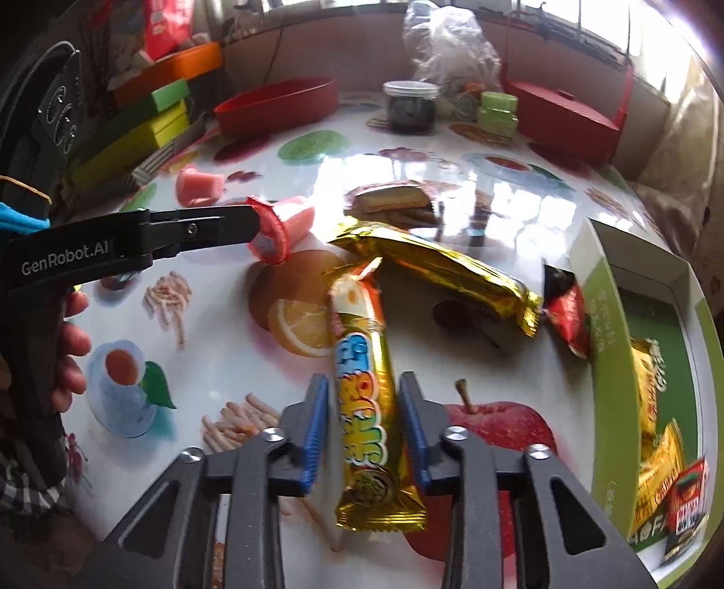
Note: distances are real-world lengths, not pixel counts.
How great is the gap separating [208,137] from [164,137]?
91mm

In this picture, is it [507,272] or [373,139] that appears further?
[373,139]

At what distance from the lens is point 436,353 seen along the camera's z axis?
5.35 inches

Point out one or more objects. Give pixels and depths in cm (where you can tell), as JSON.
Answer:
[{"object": "wafer packet", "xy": [392, 197], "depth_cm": 19.1}, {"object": "red packet", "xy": [568, 313], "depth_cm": 11.7}, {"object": "green box", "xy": [602, 326]}]

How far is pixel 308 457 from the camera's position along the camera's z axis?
7.1 cm

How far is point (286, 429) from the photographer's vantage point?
8.2cm

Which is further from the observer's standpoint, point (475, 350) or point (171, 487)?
point (475, 350)

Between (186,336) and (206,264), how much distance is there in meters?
0.062

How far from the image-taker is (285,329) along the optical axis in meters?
0.151

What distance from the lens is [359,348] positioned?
0.114 m

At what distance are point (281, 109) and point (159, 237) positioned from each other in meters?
0.352

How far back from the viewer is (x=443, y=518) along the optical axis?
0.298 ft

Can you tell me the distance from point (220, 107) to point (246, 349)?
0.471 meters

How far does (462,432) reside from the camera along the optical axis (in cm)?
7.6

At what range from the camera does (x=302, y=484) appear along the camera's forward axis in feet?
0.209

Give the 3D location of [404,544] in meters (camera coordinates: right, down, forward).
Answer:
(0.019, 0.100, 0.086)

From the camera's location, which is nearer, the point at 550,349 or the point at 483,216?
the point at 550,349

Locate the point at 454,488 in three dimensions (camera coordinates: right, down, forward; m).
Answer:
(0.026, 0.051, 0.063)
